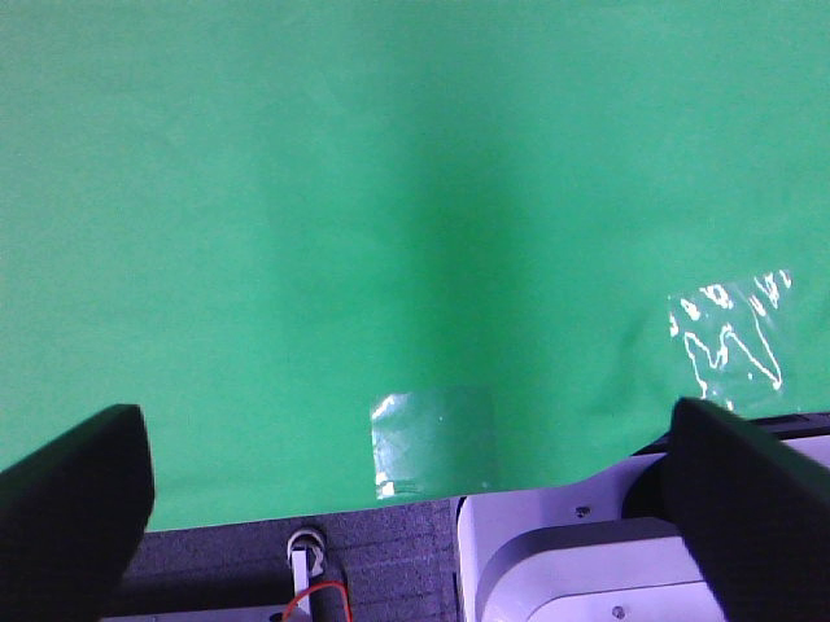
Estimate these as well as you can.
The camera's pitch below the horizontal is 82 degrees.
